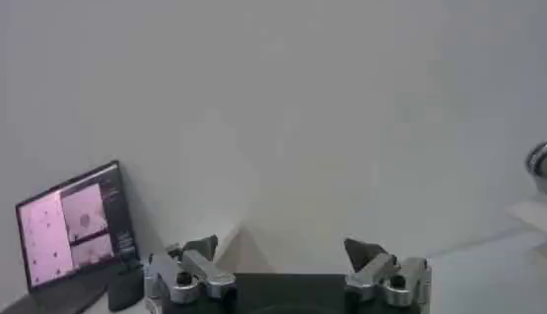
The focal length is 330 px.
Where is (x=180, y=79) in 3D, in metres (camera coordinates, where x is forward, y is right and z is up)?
(0.752, -0.216, 0.181)

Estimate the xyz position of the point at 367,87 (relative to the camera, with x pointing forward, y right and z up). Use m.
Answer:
(0.669, 0.190, 0.142)

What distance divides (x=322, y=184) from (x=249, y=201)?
0.174 m

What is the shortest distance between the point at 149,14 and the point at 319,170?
532mm

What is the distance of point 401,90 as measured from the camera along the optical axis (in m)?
0.656

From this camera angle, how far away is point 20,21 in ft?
2.704

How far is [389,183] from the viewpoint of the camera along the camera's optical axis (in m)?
0.689

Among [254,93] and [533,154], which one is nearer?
[533,154]

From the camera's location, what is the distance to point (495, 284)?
53.9cm

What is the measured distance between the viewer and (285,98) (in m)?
0.708

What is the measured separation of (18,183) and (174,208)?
49.0 centimetres

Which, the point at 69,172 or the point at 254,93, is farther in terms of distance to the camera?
the point at 69,172

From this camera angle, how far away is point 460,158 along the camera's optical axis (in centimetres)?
65.2

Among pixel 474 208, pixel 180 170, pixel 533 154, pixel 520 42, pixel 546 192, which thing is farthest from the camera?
pixel 180 170

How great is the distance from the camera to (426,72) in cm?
64.1

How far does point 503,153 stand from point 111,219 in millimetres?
873

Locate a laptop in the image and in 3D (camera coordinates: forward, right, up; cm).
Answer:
(71,226), at (82.3, -52.5, -18.1)

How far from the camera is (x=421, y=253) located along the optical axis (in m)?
0.695
